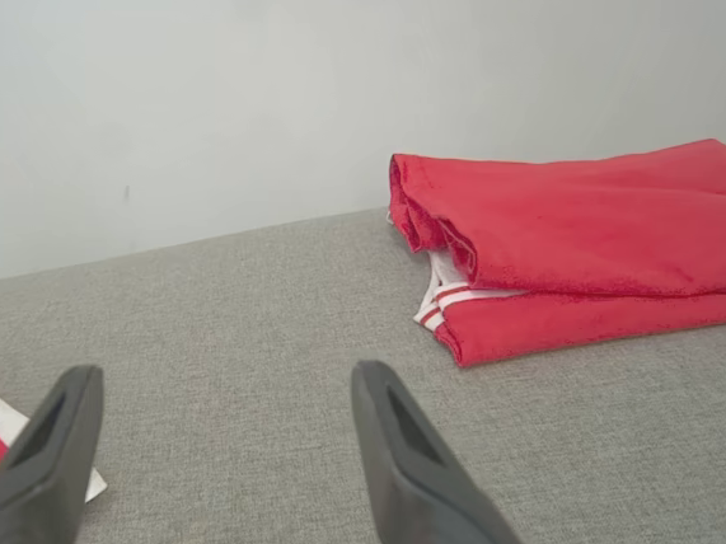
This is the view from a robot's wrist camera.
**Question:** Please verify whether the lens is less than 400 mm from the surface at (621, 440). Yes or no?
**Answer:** yes

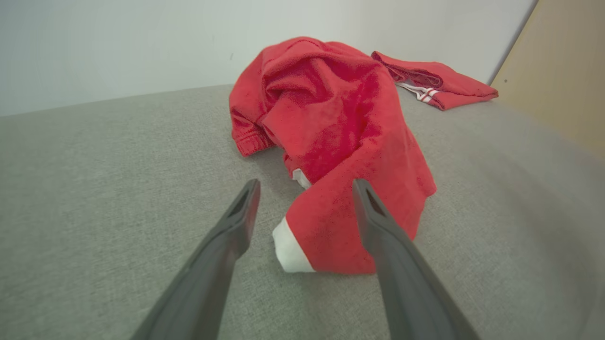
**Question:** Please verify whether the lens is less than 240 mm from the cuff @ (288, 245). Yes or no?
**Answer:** yes

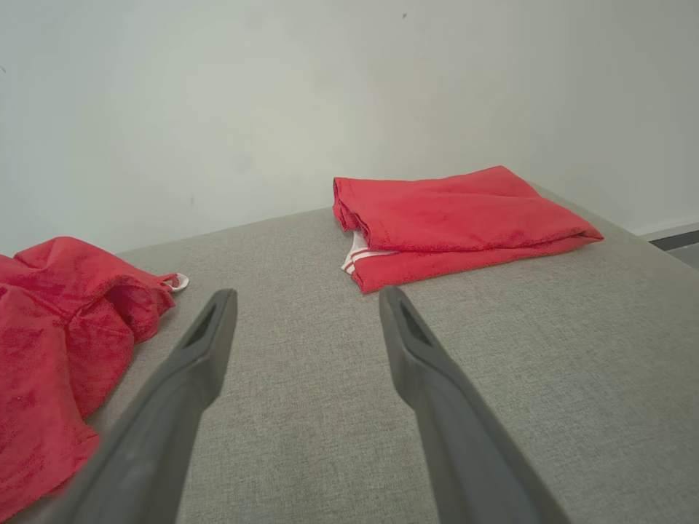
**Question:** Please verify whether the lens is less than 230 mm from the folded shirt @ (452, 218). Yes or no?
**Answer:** no

